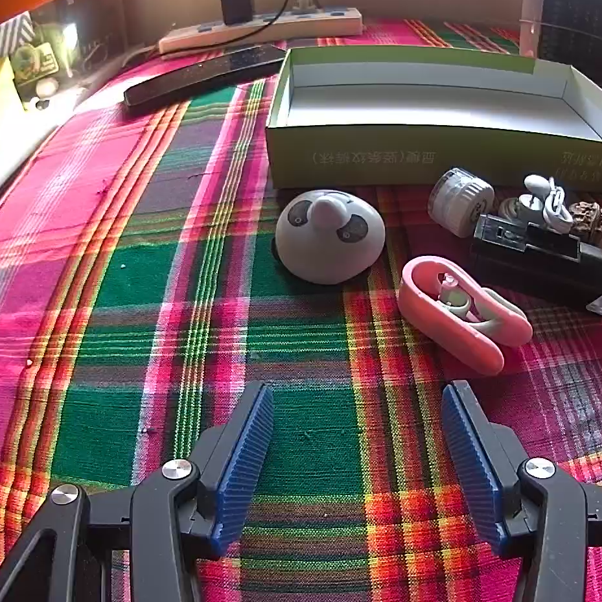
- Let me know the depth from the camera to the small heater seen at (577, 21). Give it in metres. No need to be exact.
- 0.27 metres
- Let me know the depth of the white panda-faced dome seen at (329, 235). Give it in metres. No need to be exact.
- 0.15 metres
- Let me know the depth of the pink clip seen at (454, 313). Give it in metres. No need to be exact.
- 0.13 metres
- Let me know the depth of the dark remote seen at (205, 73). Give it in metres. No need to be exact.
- 0.30 metres
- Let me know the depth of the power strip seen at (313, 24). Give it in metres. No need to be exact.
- 0.40 metres
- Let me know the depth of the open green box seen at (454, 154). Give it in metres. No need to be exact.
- 0.18 metres
